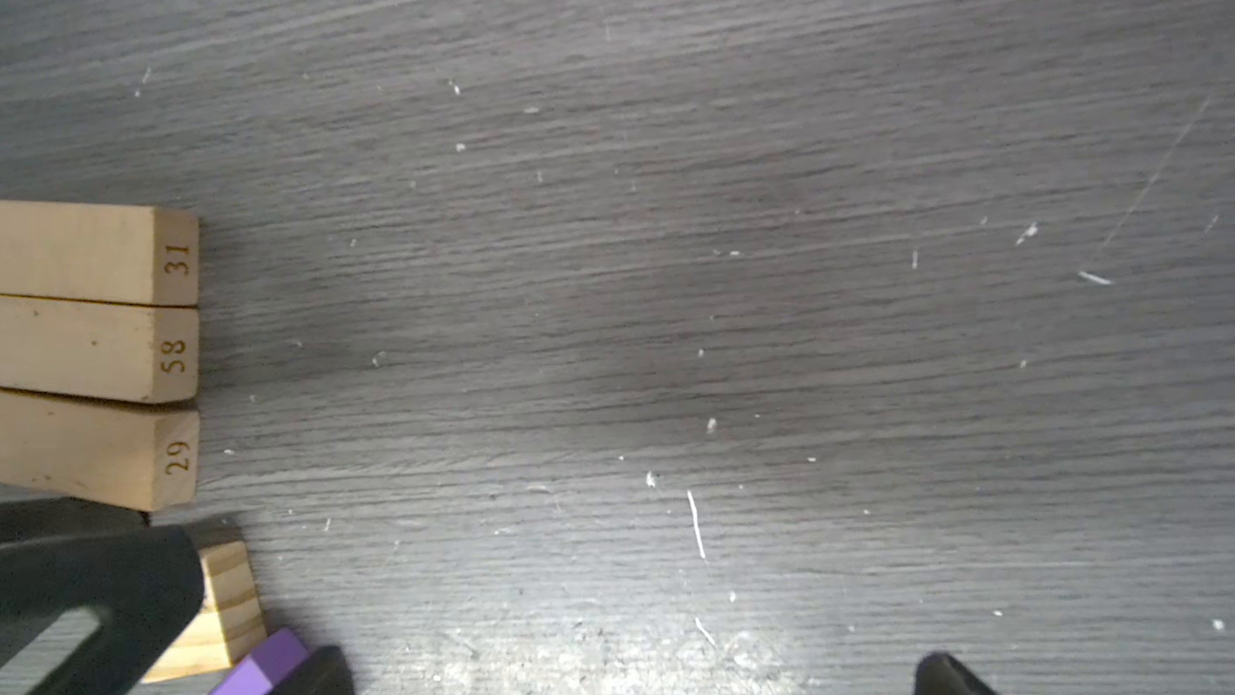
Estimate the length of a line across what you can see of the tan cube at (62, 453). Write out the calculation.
True size ≈ 2.5 cm
Opposite edges: (58, 491), (69, 399)
Size in pixels = √((69 - 58)² + (491 - 399)²) = 93 px
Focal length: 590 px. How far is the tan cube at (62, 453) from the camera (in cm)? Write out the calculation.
Depth = focal length · true size / size in pixels = 590 · 2.5 / 93 = 15.9 cm
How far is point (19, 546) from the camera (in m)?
0.092
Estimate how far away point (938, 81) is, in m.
0.140
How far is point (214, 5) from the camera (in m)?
0.167
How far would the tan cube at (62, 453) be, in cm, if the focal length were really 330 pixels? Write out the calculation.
Depth = focal length · true size / size in pixels = 330 · 2.5 / 93 = 8.9 cm
